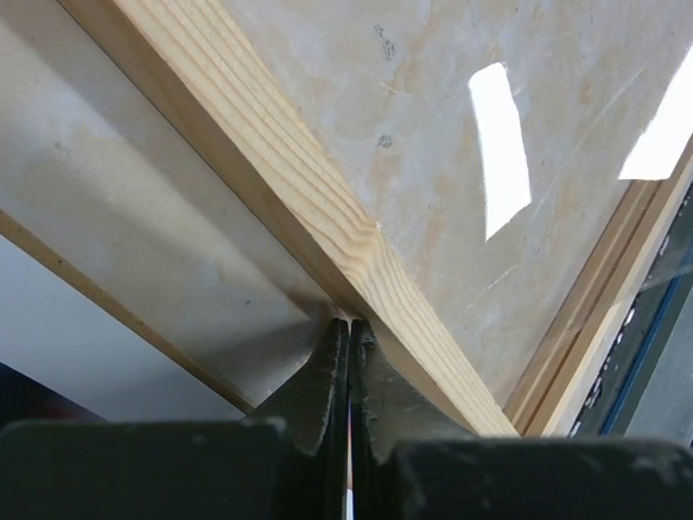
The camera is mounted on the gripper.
[INFO] farther from viewpoint the surface at (300, 44) vs the surface at (678, 413): surface at (678, 413)
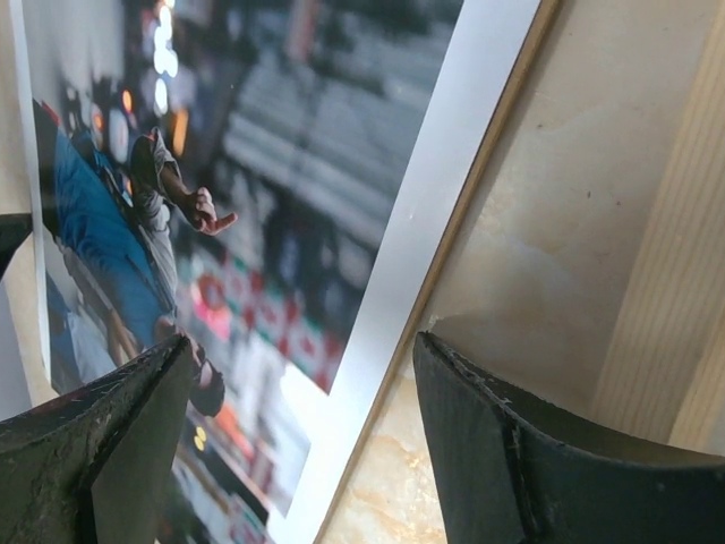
[INFO] farther from viewpoint the surface at (316, 303) vs the surface at (181, 405): surface at (316, 303)
